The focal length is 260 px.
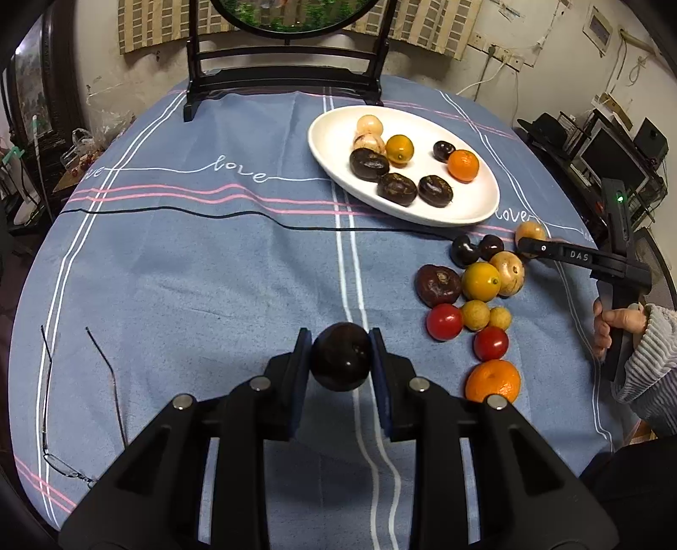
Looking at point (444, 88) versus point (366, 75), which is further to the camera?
point (444, 88)

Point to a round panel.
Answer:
[296, 12]

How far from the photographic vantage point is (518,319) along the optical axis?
219mm

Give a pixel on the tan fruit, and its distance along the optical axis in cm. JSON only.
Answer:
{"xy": [529, 232], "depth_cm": 25.5}

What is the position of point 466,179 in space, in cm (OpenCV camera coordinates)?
(17.6, -12.2, 31.2)

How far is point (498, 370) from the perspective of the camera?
0.158 meters

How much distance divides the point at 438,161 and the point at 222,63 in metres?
1.044

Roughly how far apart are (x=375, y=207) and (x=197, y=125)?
1.017ft

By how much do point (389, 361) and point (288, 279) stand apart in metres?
0.131

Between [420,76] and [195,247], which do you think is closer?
[195,247]

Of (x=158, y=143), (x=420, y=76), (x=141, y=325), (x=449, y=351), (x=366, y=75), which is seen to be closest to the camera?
(x=141, y=325)

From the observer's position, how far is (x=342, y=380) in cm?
10.4

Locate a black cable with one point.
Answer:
(220,216)

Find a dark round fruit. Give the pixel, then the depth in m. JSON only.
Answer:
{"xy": [341, 360], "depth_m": 0.104}

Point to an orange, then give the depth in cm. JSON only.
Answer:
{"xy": [493, 381], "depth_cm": 15.3}

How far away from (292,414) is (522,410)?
0.223 meters

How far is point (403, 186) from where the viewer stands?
25.0cm

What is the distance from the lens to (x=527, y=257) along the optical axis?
271 mm

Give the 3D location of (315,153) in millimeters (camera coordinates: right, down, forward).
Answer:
(-23, -120, 252)

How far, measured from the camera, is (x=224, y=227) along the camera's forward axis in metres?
0.221

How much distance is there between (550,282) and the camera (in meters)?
0.255

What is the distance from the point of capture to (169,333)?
16.3 cm

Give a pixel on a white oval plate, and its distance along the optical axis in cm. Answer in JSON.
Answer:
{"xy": [334, 127], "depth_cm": 32.0}
